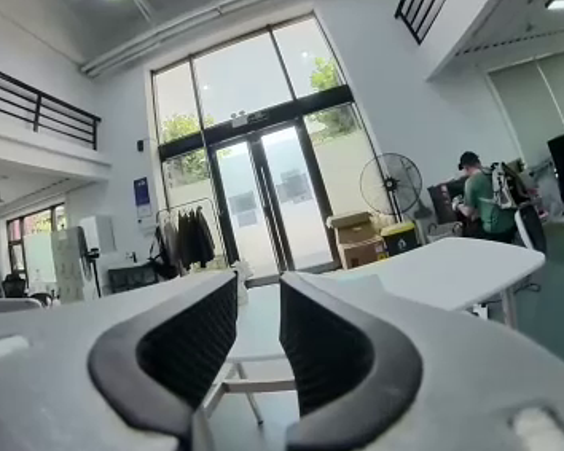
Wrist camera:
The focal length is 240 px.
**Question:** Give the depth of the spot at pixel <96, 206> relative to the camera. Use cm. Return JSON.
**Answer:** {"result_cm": 381.4}

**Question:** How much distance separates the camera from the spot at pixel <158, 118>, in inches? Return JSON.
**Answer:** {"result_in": 151.2}

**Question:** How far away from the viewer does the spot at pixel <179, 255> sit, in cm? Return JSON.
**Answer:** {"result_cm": 332.4}

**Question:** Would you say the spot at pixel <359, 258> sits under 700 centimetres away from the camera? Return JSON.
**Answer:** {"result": true}

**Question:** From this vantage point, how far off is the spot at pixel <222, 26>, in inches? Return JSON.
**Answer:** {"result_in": 127.0}

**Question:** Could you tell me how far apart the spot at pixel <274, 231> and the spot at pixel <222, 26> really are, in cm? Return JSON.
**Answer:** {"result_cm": 373.7}

